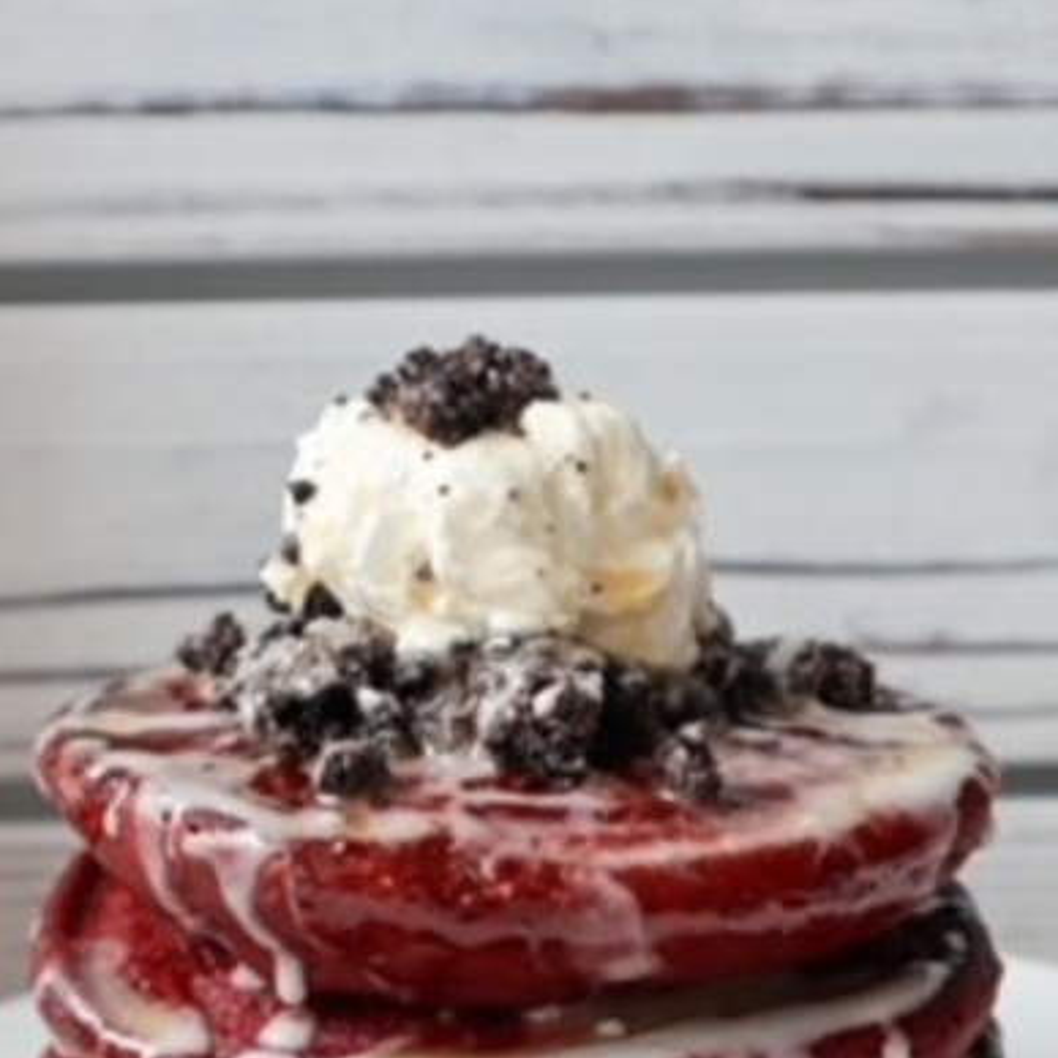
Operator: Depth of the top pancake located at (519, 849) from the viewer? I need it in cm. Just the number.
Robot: 39.6
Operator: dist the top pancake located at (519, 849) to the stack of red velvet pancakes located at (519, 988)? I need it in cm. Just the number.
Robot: 1.5
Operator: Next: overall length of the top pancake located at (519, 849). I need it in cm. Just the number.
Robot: 8.9
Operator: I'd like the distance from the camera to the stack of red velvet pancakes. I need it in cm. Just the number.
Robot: 40.0
